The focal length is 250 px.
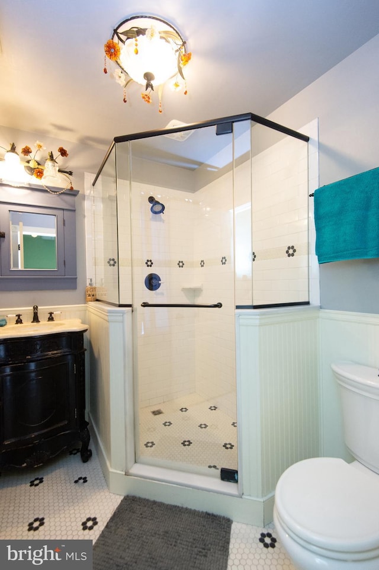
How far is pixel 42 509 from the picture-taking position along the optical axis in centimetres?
135

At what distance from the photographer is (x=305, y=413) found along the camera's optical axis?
56.1 inches

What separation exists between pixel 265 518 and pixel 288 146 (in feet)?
6.87

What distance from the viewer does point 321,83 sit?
1.45 m

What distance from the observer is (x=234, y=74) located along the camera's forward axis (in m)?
1.43

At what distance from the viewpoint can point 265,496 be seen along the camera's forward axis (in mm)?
1252

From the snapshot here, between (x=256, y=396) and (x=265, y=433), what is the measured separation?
0.20m

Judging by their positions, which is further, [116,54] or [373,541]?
[116,54]

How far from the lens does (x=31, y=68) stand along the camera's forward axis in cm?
136

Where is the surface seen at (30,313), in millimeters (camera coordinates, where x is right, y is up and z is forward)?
(-1235, -218, 1906)

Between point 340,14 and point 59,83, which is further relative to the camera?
point 59,83

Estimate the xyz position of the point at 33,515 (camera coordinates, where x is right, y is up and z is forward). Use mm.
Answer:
(-829, -1226, 1305)

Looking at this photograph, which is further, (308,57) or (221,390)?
(221,390)

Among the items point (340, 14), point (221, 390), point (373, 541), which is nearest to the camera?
point (373, 541)

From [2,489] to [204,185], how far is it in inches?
103

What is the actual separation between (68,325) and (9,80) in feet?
5.01

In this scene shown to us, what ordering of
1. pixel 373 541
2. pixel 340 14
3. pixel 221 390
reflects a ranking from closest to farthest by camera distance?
pixel 373 541, pixel 340 14, pixel 221 390

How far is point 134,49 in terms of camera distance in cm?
113

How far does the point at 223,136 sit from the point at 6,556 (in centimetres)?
238

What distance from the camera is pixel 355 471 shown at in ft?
3.13

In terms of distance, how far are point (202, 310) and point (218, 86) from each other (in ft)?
5.30

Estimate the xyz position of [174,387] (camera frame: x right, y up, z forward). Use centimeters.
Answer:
(-14, -96, 230)

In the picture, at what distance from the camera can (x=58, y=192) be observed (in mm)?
1979
